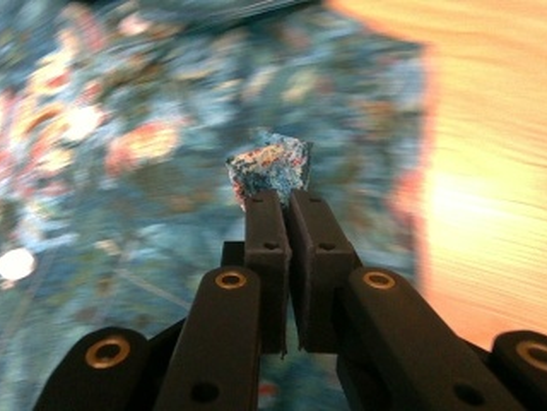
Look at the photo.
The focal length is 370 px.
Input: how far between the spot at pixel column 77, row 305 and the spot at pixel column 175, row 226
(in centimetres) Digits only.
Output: 5.1
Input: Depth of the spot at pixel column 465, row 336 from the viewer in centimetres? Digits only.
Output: 14.6
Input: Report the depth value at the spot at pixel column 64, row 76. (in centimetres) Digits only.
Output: 17.3
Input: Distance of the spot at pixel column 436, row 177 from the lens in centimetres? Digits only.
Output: 16.0
